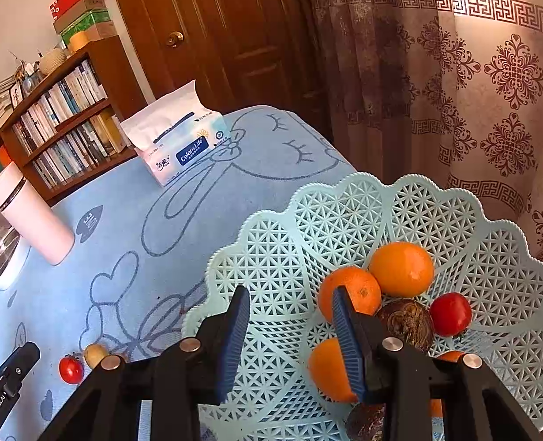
| closest between the point at (112,391) and the point at (288,55) | point at (112,391) |
| closest between the point at (193,382) and the point at (507,298) | point at (193,382) |
| closest between the point at (189,279) and the point at (331,161) | point at (189,279) |
| Distance (the point at (112,391), the point at (331,161)) (cm) | 29.3 |
